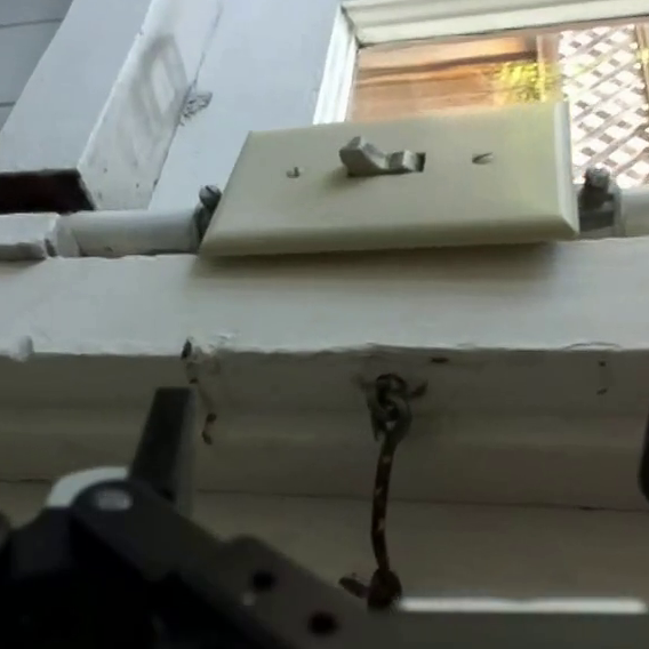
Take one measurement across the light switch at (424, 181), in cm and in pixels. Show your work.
Physical span ≈ 10.7 cm
Endpoints: (222, 197), (570, 170)
Span in the image = sqrt((570 - 222)^2 + (197 - 170)^2) = 349 px
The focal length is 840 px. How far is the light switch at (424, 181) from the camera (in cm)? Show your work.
Depth = focal length * physical span / span in the image = 840 * 10.7 / 349 = 25.8 cm
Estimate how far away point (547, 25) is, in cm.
42.0
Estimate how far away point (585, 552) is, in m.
0.24
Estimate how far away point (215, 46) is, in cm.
43.3
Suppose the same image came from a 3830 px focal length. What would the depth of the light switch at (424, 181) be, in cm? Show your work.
Depth = focal length * physical span / span in the image = 3830 * 10.7 / 349 = 117.4 cm
